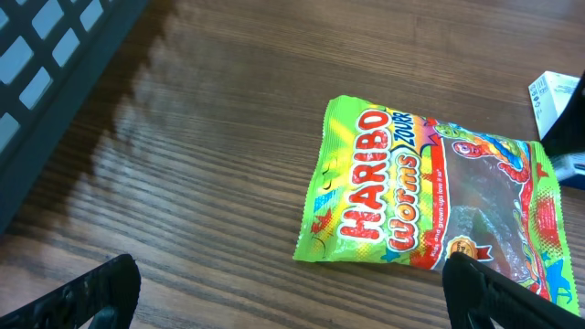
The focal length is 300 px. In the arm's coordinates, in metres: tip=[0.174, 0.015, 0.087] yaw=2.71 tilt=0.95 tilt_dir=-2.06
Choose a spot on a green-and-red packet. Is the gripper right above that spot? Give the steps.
Green-and-red packet: pixel (430, 188)
Where the gripper would land: (277, 295)
Offset right in the picture ≈ 0.091 m
Offset up in the picture ≈ 0.060 m
Picture right, in the arm's axes = (cos(yaw), sin(yaw)) = (cos(2.71), sin(2.71)) = (-0.908, 0.418)
Picture up, in the arm's axes = (-sin(yaw), cos(yaw)) = (-0.418, -0.908)
Move = offset right × picture right + offset up × picture up = 0.091 × (-0.908, 0.418) + 0.060 × (-0.418, -0.908) = (-0.108, -0.016) m
Target = tip + move = (0.174, 0.015) + (-0.108, -0.016) = (0.066, -0.001) m
Distance to move = √((-0.108)² + (-0.016)²) = 0.109 m
Lined up (within 0.02 m)? 0.109 ≥ 0.02, so no
